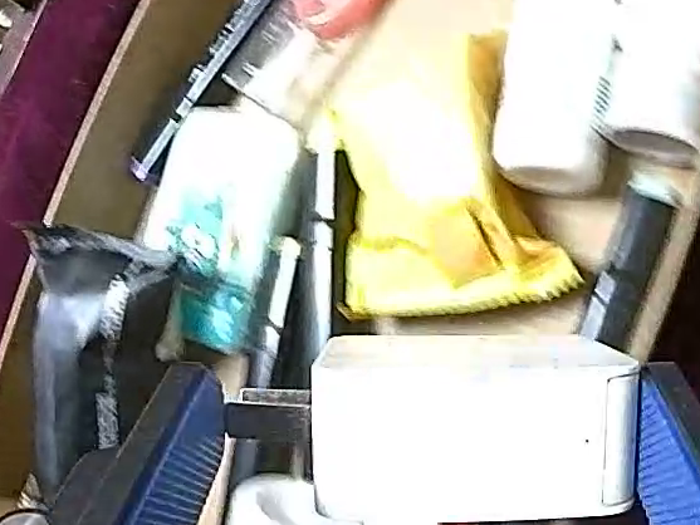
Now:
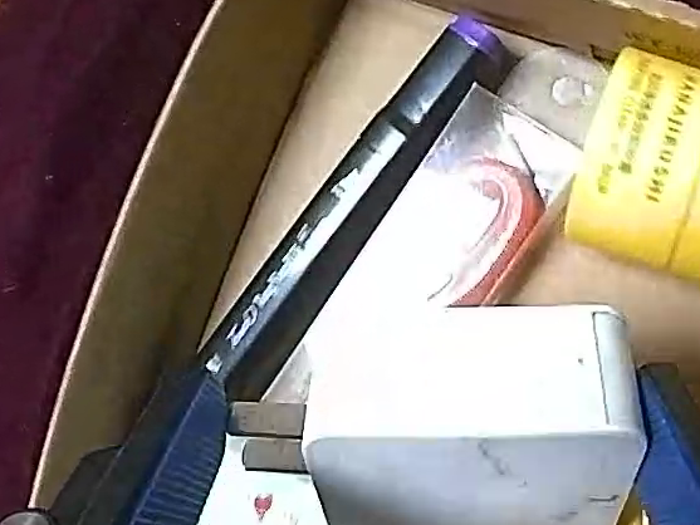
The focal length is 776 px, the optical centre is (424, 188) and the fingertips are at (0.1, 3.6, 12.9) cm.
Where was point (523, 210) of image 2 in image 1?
out of view
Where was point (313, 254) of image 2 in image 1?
[258, 13]
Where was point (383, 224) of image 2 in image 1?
out of view
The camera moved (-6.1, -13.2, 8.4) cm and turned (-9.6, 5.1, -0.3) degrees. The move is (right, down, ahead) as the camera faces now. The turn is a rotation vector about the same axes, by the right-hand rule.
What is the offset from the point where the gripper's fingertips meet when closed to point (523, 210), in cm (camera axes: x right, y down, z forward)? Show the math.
Same point in image 1: out of view, so can't triangulate
Depth ≈ 17.2 cm
Right of the camera = (x - centre x) · depth / focal length = (523 - 424) · 17.2 / 776 = 2.2 cm
Down from the camera = (y - centre y) · depth / focal length = (210 - 188) · 17.2 / 776 = 0.5 cm
From the fingertips = (right, down, depth) - fingertips = (2.2, 0.5, 17.2) - (0.1, 3.6, 12.9) = (2.1, -3.1, 4.3) cm
Would the fingertips close on that exact spot? no
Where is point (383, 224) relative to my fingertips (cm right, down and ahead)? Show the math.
Same point in image 1: out of view, so can't triangulate
Depth ≈ 18.0 cm
Right of the camera = (x - centre x) · depth / focal length = (383 - 424) · 18.0 / 776 = -1.0 cm
Down from the camera = (y - centre y) · depth / focal length = (224 - 188) · 18.0 / 776 = 0.8 cm
From the fingertips = (right, down, depth) - fingertips = (-1.0, 0.8, 18.0) - (0.1, 3.6, 12.9) = (-1.1, -2.8, 5.1) cm
Would the fingertips close on that exact spot? no
